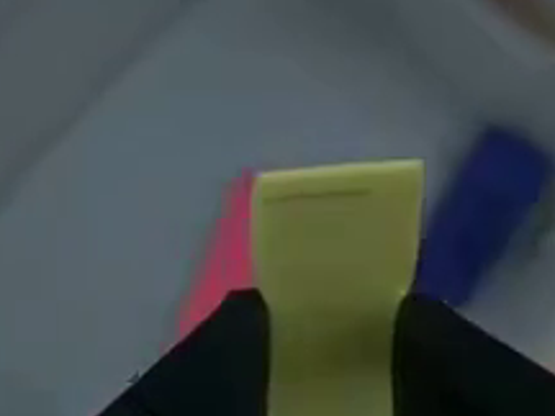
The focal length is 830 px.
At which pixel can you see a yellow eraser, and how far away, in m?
(335,304), 0.103 m

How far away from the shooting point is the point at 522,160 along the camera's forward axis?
223mm

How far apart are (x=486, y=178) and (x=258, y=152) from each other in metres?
0.064

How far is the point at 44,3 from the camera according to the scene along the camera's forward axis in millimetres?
173

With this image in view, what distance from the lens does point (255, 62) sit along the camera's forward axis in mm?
242

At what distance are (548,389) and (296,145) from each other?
166 millimetres

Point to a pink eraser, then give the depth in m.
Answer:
(214,270), 0.224 m

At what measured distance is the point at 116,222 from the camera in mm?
229

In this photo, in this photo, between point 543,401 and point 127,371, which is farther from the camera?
point 127,371

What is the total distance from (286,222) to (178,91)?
14.6 cm

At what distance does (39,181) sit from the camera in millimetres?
229

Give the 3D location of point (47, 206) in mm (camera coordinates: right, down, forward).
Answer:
(-63, 0, 228)

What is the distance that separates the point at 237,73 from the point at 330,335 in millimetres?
148

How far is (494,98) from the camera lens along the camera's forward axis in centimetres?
22.0

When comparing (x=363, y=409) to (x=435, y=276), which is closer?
(x=363, y=409)

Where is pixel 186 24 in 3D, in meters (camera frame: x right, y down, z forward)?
(-0.027, -0.054, 0.242)

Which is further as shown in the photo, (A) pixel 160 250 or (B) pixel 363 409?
(A) pixel 160 250

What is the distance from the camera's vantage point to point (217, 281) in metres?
0.224

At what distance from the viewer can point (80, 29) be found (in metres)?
0.198
